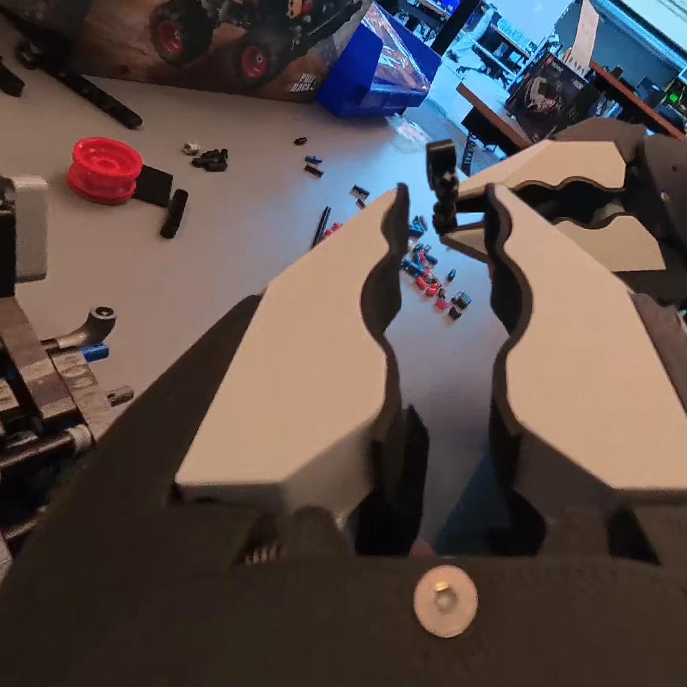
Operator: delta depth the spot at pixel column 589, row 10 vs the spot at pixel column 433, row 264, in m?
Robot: 1.295 meters
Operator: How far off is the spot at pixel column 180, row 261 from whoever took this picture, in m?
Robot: 0.295 meters
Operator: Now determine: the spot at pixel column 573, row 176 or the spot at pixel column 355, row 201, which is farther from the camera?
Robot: The spot at pixel column 355, row 201
